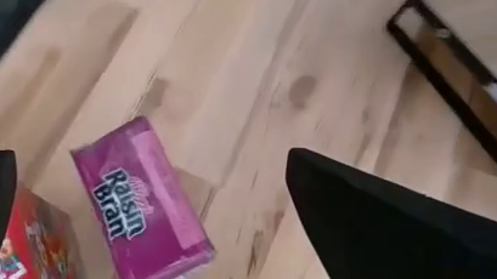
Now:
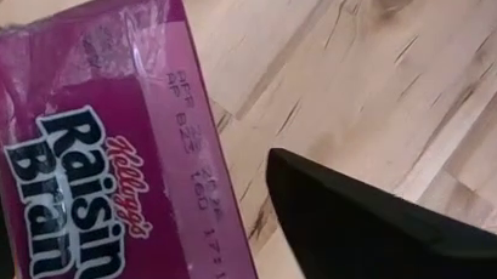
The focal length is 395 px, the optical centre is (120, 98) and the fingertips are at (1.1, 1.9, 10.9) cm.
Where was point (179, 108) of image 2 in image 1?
[154, 162]
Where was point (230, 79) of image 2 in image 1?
[211, 162]
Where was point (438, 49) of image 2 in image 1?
[337, 118]
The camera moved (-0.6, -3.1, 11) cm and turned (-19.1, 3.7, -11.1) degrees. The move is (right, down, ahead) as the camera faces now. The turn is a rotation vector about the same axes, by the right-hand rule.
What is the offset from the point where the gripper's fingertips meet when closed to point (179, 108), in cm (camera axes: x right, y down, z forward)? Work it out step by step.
Match in image 1: (154, 162)
Lens distortion: small
Corrected for the turn = (154, 162) rotated by (19.1, -3.7, 11.1) degrees = (128, 33)
Shift in y = 33 − 108 = -75 px
Pixels from centre = 33 − 98 = -65 px
Depth = (focal length × move down − pixels from centre × move ahead) ÷ shift = (395 × (-3.1) − (-65) × 11) ÷ (-75) = (-1224.5 − (-715)) ÷ (-75) = -509.5 ÷ (-75) = 6.8 cm
Right of the camera = (x − centre x) × depth ÷ focal length = (179 − 120) × 6.8 ÷ 395 = 1.0 cm
Down from the camera = (y − centre y) × depth ÷ focal length = (108 − 98) × 6.8 ÷ 395 = 0.2 cm
Offset = (right, down, depth) − fingertips = (1.0, 0.2, 6.8) − (1.1, 1.9, 10.9) = (-0.1, -1.7, -4.1) cm
Would closing now pinch that exact spot? no
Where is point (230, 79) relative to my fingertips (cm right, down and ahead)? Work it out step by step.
Match in image 1: (211, 162)
Lens distortion: small
Corrected for the turn = (211, 162) rotated by (19.1, -3.7, 11.1) degrees = (183, 44)
Shift in x = 183 − 230 = -47 px
Pixels from centre = 183 − 120 = 63 px
Depth = (focal length × move right − pixels from centre × move ahead) ÷ shift = (395 × (-0.6) − 63 × 11) ÷ (-47) = (-237 − 693) ÷ (-47) = -930 ÷ (-47) = 19.8 cm
Right of the camera = (x − centre x) × depth ÷ focal length = (230 − 120) × 19.8 ÷ 395 = 5.5 cm
Down from the camera = (y − centre y) × depth ÷ focal length = (79 − 98) × 19.8 ÷ 395 = -1.0 cm
Offset = (right, down, depth) − fingertips = (5.5, -1.0, 19.8) − (1.1, 1.9, 10.9) = (4.4, -2.9, 8.9) cm
Would closing now pinch that exact spot? no
